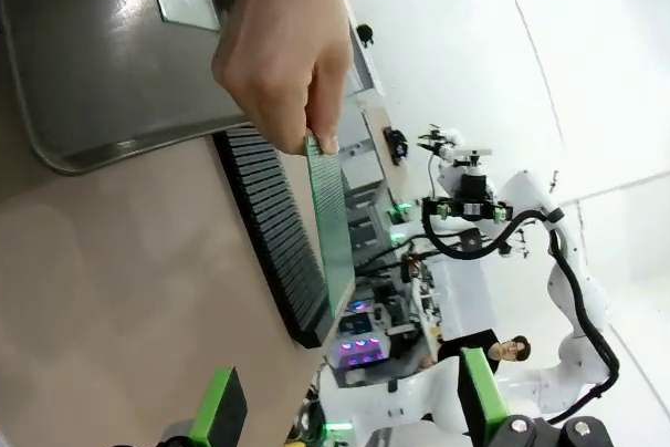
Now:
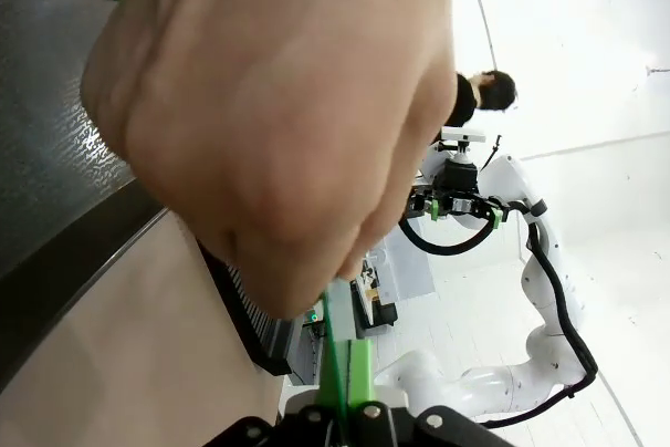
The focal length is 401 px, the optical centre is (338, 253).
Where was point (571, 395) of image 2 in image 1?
[598, 395]
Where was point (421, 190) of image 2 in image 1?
[437, 199]
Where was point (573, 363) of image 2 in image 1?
[596, 360]
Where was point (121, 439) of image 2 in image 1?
[169, 340]
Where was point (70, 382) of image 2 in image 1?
[140, 289]
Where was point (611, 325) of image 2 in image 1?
out of view
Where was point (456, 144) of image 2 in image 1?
[468, 159]
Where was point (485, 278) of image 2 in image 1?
[554, 318]
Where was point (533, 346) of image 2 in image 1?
[562, 350]
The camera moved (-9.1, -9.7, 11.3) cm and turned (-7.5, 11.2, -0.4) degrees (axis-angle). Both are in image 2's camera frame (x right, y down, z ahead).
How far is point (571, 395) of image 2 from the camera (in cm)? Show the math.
Match in image 1: (598, 395)
Lens distortion: too large to triangulate
Estimated depth: about 74.5 cm
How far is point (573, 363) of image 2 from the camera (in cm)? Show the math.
Match in image 1: (596, 360)
Lens distortion: too large to triangulate
Estimated depth: about 71.5 cm
